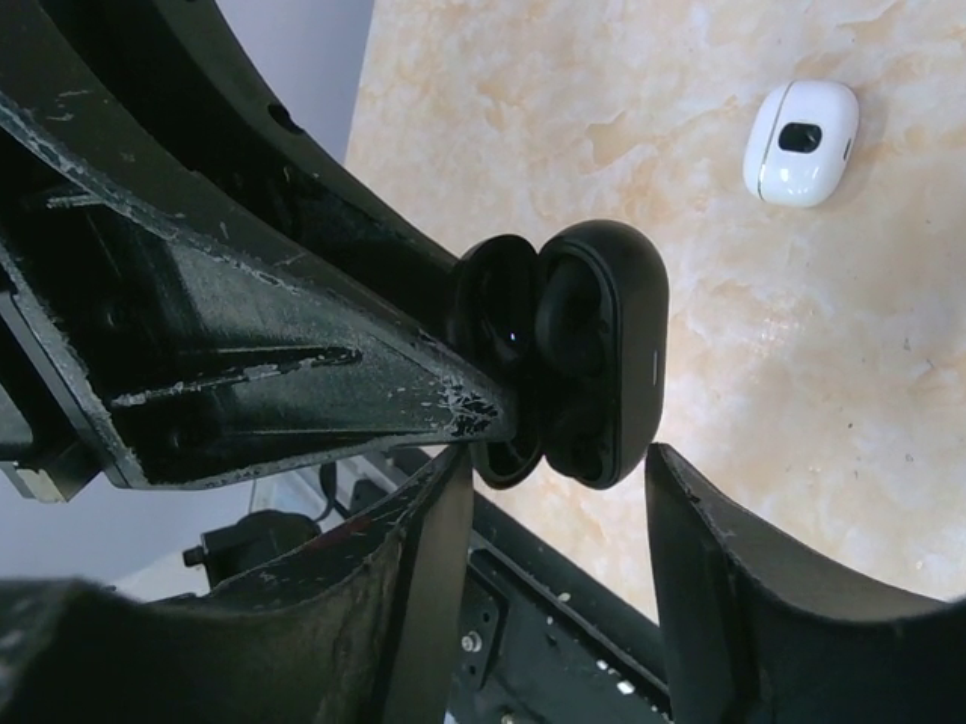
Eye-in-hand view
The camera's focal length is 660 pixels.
width across the small white rounded case (metres)	0.04
distance camera to the small white rounded case (metres)	0.27
